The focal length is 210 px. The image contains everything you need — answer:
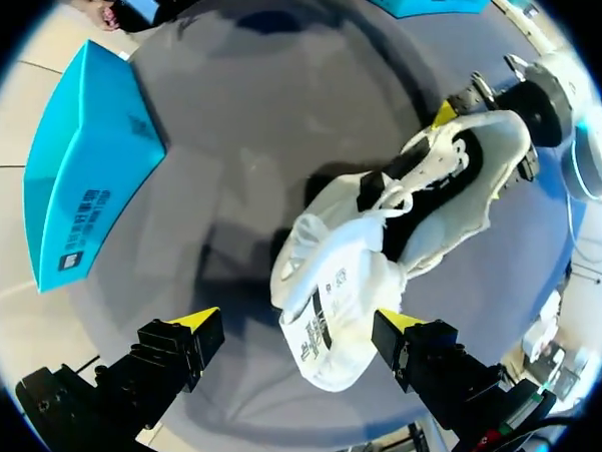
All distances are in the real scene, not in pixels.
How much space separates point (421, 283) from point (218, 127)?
0.308 metres

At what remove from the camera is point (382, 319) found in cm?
9.0

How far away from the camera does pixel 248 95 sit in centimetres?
21.8

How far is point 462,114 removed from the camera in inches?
5.71

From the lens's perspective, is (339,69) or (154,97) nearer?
(339,69)

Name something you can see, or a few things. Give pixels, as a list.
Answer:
- tongue (336, 312)

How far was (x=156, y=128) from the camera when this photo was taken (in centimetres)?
23.0

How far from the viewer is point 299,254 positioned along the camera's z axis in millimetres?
157

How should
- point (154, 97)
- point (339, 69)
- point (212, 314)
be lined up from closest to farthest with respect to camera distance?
point (212, 314) → point (339, 69) → point (154, 97)

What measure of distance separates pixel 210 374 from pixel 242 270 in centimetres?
20.4

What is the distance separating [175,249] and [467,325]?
43.0 cm

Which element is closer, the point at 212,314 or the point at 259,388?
the point at 212,314

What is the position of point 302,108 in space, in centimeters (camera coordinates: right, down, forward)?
(0.1, -13.3, 21.5)

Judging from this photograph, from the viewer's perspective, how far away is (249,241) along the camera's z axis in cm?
23.2

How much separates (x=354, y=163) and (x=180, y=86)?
0.881ft

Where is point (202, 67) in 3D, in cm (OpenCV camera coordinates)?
(-14.0, -23.0, 21.8)

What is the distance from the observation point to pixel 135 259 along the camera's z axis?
0.818 ft

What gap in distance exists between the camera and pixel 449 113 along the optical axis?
15.4cm
